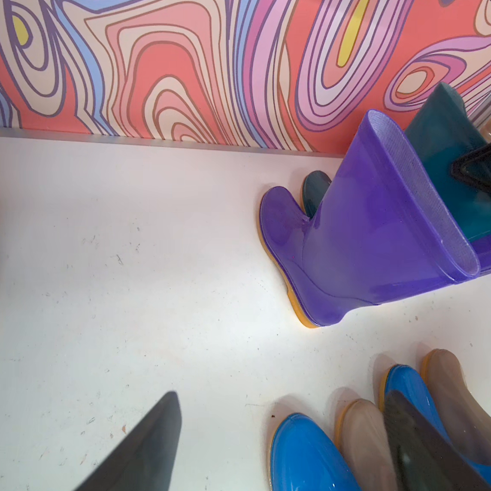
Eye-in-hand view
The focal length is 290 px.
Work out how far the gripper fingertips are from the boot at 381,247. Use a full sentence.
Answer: The gap between the jaw tips and the boot at 381,247 is about 22.5 cm.
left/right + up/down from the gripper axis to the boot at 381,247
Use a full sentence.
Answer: The sideways and vertical offset from the gripper's axis to the boot at 381,247 is 10.1 cm to the right and 4.4 cm down.
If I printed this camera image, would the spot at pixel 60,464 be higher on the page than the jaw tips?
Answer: No.
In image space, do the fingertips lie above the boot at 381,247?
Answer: No.
